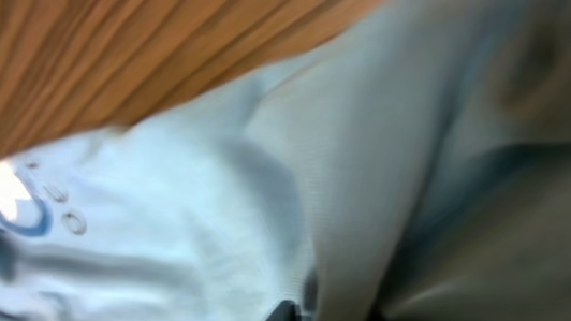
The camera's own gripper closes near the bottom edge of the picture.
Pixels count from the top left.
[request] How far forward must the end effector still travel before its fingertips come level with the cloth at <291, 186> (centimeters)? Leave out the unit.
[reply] 3.3
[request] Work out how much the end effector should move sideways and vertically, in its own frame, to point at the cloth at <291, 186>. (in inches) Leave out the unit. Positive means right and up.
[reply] (-0.4, 1.0)
